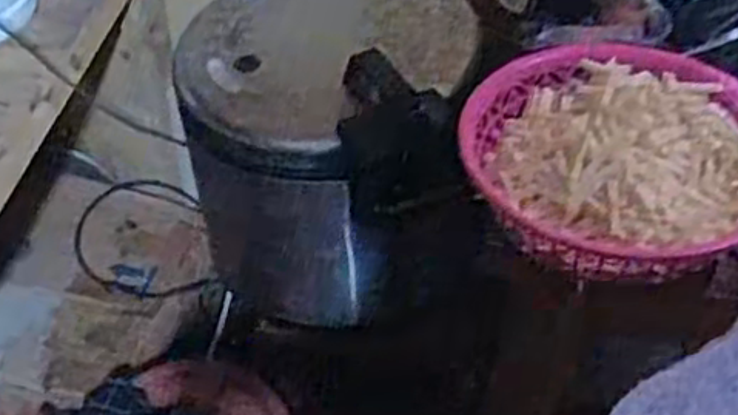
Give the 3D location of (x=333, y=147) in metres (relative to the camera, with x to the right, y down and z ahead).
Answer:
(-0.040, -0.067, 1.119)

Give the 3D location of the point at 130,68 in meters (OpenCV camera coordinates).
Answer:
(-0.370, -0.216, 1.523)

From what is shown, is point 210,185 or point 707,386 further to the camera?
point 210,185

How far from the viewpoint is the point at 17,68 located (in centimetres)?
116.9

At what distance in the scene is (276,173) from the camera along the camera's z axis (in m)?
1.126

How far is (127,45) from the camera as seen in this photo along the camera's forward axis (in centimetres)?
149.6

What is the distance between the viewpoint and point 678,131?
3.013 ft

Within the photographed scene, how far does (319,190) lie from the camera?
1137mm

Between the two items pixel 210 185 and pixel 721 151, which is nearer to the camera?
pixel 721 151

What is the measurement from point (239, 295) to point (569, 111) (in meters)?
0.506

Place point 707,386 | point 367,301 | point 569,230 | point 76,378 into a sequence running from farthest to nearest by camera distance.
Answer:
1. point 76,378
2. point 367,301
3. point 569,230
4. point 707,386

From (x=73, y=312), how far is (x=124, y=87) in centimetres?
37.1

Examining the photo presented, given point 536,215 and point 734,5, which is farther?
point 734,5

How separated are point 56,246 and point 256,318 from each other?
0.566m

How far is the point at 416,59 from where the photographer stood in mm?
1192

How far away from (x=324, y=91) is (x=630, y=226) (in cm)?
43.1

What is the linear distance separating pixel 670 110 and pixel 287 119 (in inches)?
16.21

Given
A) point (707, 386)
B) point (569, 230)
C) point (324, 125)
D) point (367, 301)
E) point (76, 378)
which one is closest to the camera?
point (707, 386)

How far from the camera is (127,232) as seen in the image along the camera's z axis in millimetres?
1703

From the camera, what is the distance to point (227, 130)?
1123mm

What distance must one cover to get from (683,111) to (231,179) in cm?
48.5

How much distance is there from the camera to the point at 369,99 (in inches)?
44.38

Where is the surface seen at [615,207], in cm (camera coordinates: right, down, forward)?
(20.1, 0.0, 85.1)
